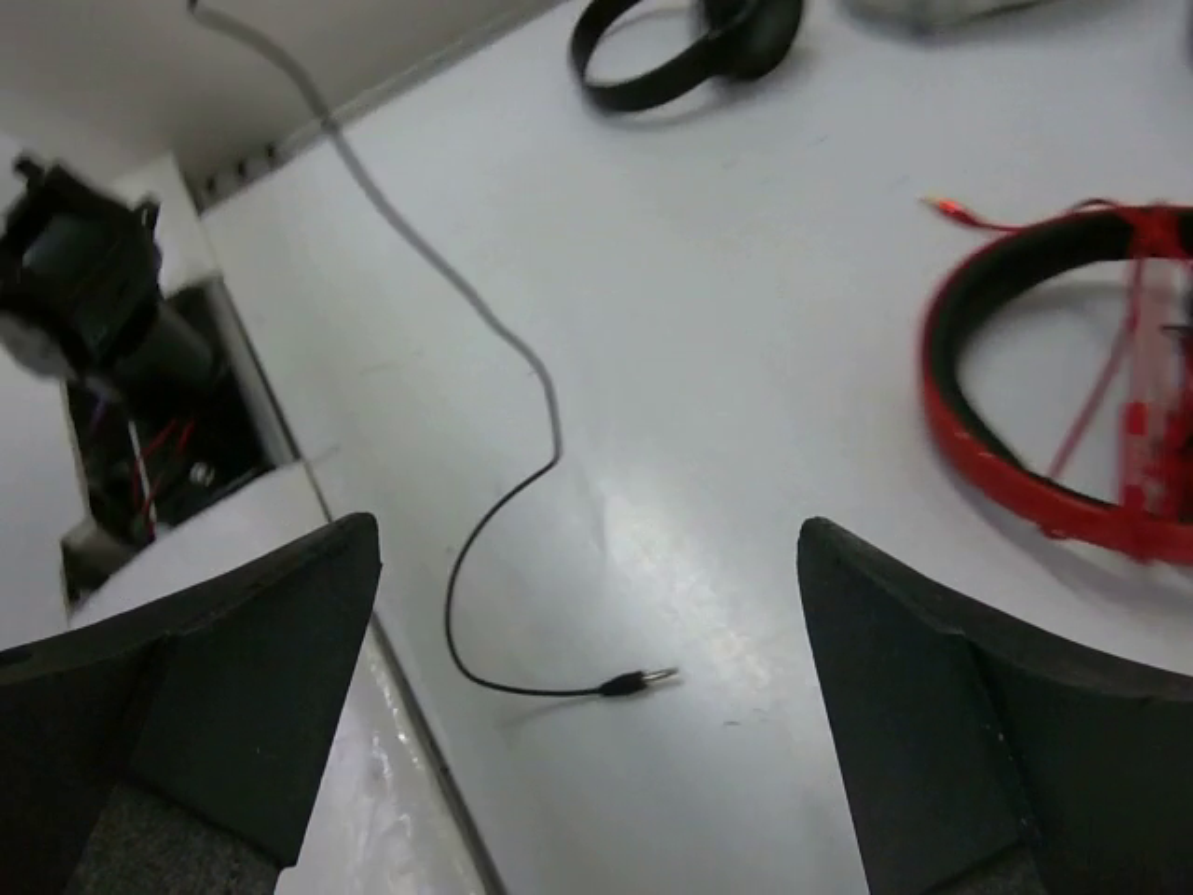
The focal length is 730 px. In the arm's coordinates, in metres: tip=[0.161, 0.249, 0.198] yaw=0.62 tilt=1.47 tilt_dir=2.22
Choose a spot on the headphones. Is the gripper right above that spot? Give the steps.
Headphones: pixel (748, 38)
Where the gripper would land: (719, 735)
Offset right in the picture ≈ 0.058 m
Offset up in the picture ≈ 0.423 m
Picture right, in the arm's axes = (cos(yaw), sin(yaw)) = (cos(0.62), sin(0.62)) = (0.814, 0.581)
Picture up, in the arm's axes = (-sin(yaw), cos(yaw)) = (-0.581, 0.814)
Move = offset right × picture right + offset up × picture up = 0.058 × (0.814, 0.581) + 0.423 × (-0.581, 0.814) = (-0.199, 0.378) m
Target = tip + move = (0.161, 0.249) + (-0.199, 0.378) = (-0.038, 0.627) m
Distance to move = √((-0.199)² + 0.378²) = 0.427 m
Lined up (within 0.02 m)? 0.427 ≥ 0.02, so no
